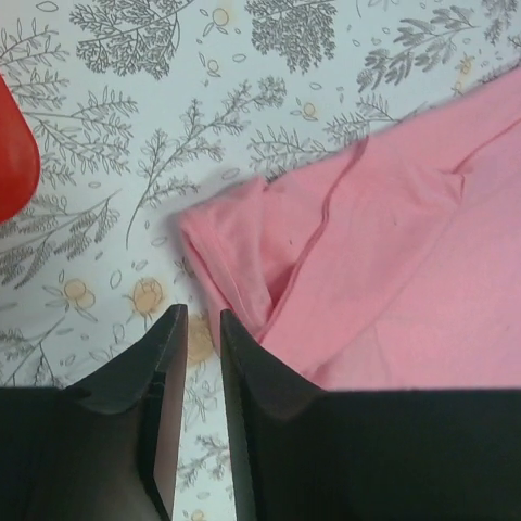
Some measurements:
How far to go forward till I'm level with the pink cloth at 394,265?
9.0 cm.
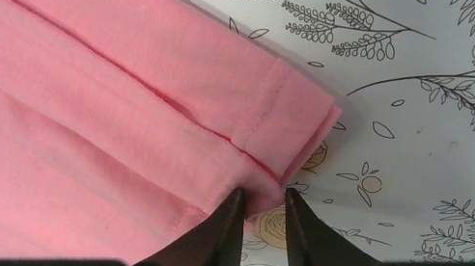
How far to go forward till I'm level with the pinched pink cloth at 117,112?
2.1 cm.
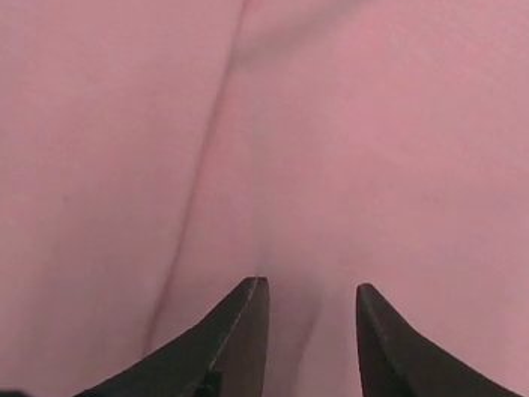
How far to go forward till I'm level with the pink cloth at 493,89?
6.3 cm.
